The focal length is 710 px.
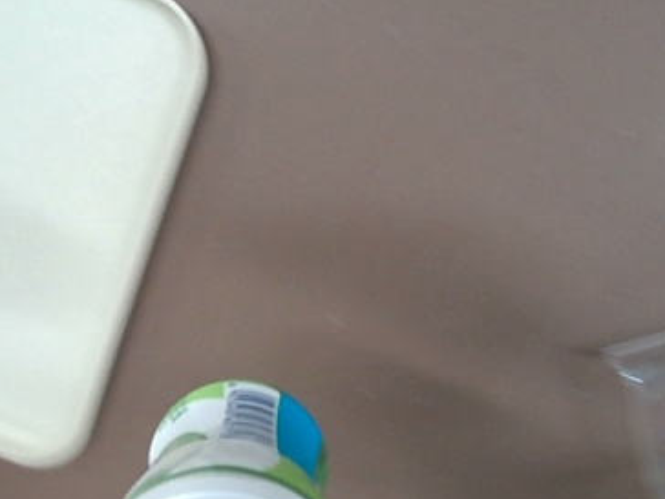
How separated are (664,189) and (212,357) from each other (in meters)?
0.244

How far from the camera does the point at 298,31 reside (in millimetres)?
339

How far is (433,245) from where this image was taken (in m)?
0.366

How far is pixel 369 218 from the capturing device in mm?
362

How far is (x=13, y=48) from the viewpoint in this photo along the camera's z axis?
13.25 inches

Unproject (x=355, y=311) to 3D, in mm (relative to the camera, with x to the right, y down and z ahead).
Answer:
(12, 33, 374)

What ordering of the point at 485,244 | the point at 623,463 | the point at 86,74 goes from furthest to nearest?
the point at 623,463 > the point at 485,244 > the point at 86,74

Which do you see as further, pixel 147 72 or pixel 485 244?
pixel 485 244

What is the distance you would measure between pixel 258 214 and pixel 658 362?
22.5cm

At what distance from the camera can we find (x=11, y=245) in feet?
1.182

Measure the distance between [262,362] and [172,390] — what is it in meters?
0.054

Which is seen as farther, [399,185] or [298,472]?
[399,185]

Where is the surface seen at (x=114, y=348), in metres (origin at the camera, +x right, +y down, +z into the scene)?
(-0.120, 0.054, 0.375)

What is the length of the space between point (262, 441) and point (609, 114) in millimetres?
262

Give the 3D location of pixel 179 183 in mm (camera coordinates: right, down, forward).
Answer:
(-78, -33, 356)

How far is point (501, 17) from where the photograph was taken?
1.114 feet

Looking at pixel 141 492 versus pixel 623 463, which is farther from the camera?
pixel 623 463

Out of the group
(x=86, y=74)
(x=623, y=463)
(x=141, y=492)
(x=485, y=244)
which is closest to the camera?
(x=141, y=492)

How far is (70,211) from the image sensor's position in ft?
1.169

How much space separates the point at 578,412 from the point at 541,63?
0.606 ft

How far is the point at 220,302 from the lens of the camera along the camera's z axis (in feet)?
1.220

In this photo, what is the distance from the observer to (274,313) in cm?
37.4

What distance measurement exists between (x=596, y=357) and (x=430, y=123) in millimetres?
153
